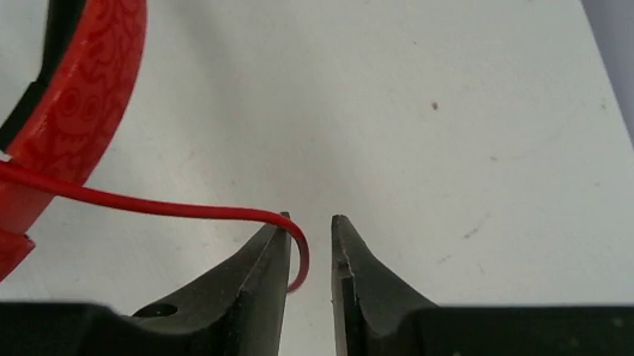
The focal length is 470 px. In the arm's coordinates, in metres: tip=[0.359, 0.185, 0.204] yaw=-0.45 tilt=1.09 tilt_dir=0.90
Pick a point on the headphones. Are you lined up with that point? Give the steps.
Headphones: at (56, 134)
Spot straight below the gripper: (215, 238)
Gap right in the image ≈ -0.068 m
Gap up in the image ≈ 0.017 m
Image right, in the arm's axes = (cos(yaw), sin(yaw)) = (cos(-0.45), sin(-0.45)) = (0.900, -0.435)
Image up, in the arm's axes = (-sin(yaw), cos(yaw)) = (0.435, 0.900)
Move = gap right · image right + gap up · image up = -0.068 · (0.900, -0.435) + 0.017 · (0.435, 0.900) = (-0.054, 0.045) m
New position = tip + move = (0.359, 0.185) + (-0.054, 0.045) = (0.305, 0.230) m
Distance to move = √((-0.054)² + 0.045²) = 0.070 m
Lined up (within 0.02 m)? 0.070 ≥ 0.02, so no
